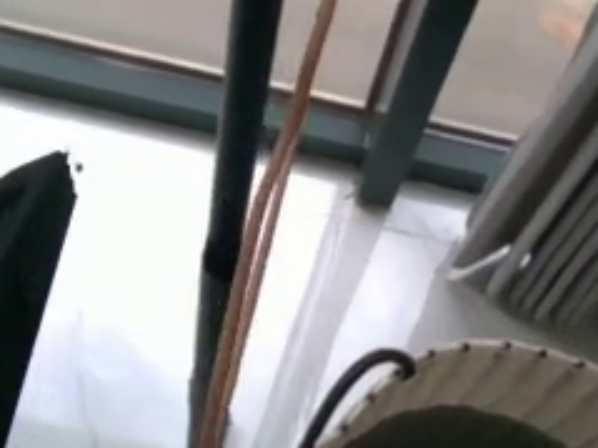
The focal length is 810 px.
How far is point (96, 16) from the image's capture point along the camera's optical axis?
4.348 ft

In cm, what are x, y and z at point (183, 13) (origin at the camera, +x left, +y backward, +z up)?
(18.0, -129.1, 33.7)

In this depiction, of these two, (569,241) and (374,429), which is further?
(569,241)

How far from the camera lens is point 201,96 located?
1349mm

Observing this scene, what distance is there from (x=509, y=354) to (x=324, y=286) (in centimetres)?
51.1

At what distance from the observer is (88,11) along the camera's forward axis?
1319 mm

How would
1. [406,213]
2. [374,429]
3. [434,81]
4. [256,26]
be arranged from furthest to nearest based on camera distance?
[406,213]
[434,81]
[374,429]
[256,26]

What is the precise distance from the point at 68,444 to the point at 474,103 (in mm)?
810

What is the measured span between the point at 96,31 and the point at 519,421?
91.4 cm

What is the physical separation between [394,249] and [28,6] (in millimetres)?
719

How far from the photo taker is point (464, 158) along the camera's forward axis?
1.354 meters

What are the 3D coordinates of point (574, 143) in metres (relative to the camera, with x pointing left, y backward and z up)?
(-0.358, -1.033, 0.104)

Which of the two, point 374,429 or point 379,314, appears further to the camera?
point 379,314

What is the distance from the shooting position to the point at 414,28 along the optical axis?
3.495 feet

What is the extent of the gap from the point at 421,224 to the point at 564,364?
0.580m

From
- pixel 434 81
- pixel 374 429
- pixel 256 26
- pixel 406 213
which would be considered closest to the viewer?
pixel 256 26

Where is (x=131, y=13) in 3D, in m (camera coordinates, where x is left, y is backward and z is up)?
(0.267, -1.309, 0.342)

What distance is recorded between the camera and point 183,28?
1.321 meters

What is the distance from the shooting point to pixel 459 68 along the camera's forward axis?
1.272 meters

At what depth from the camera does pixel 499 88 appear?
1300 millimetres

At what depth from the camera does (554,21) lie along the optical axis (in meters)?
1.168

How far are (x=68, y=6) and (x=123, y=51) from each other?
4.44 inches

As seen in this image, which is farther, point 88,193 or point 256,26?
point 88,193
